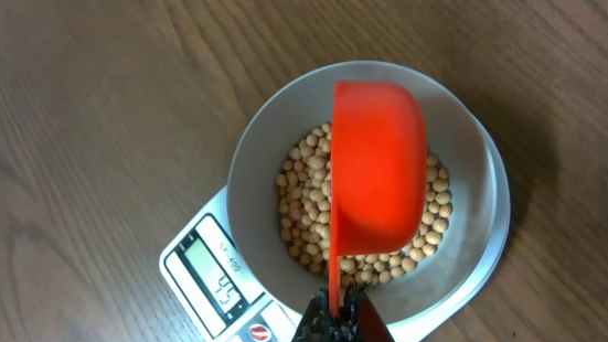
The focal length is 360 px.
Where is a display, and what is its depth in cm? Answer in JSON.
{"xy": [219, 285], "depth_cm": 23.9}
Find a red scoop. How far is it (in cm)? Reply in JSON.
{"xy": [379, 136], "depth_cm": 10.1}
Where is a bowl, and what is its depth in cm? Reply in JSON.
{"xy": [295, 110], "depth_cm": 18.3}
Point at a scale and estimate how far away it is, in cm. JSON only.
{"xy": [246, 323], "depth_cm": 23.2}
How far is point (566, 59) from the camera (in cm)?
22.0
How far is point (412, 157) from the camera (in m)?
0.102
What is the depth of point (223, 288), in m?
0.238
